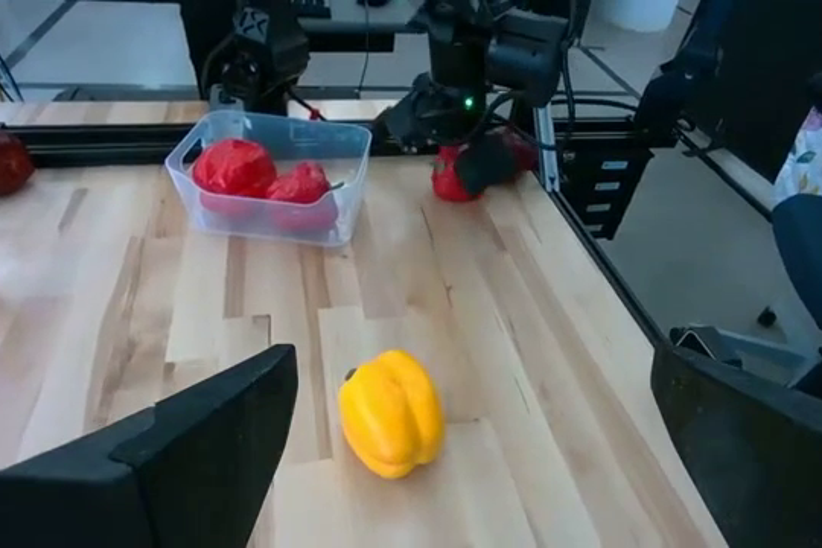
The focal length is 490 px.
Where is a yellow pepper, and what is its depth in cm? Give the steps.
Position in the image: (390, 405)
Edge pixels: (364, 365), (417, 463)
Span in the image = √((417 - 364)² + (463 - 365)²) = 111 px
True span ≈ 7.7 cm
Depth = focal length · true span / span in the image = 490 · 7.7 / 111 = 34.0 cm
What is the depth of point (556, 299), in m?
0.53
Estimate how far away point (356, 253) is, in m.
0.55
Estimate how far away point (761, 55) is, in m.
2.54
